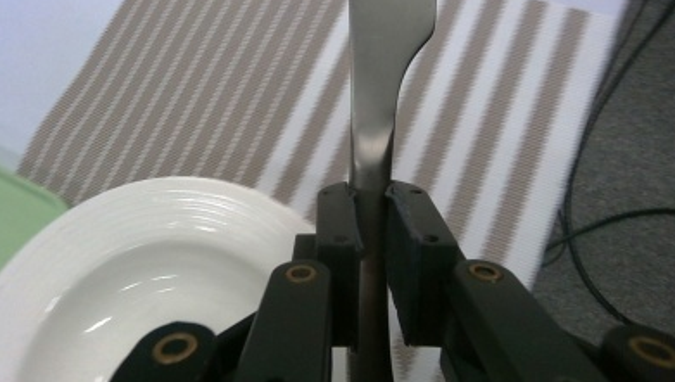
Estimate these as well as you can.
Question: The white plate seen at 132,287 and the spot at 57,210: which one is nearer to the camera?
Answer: The white plate seen at 132,287.

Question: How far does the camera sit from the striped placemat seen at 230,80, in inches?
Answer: About 9.0 inches.

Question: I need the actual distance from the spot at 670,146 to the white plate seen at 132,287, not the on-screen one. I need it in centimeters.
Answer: About 112.4 centimeters.

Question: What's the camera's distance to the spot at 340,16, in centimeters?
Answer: About 23.0 centimeters.

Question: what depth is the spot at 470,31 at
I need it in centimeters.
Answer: About 21.7 centimeters.

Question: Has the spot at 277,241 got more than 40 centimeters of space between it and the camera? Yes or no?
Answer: No.

